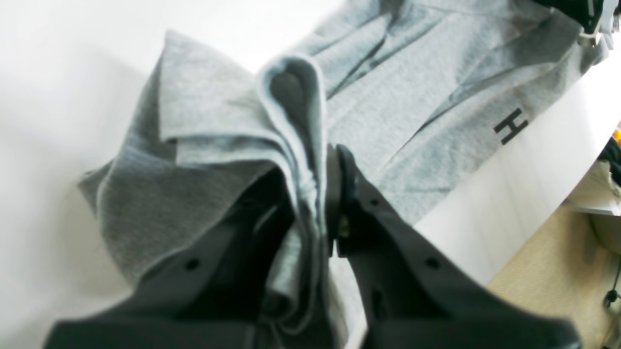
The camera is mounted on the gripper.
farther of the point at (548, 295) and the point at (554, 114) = point at (548, 295)
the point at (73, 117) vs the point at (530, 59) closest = point at (73, 117)
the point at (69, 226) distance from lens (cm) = 17.6
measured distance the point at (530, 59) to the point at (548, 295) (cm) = 160.4
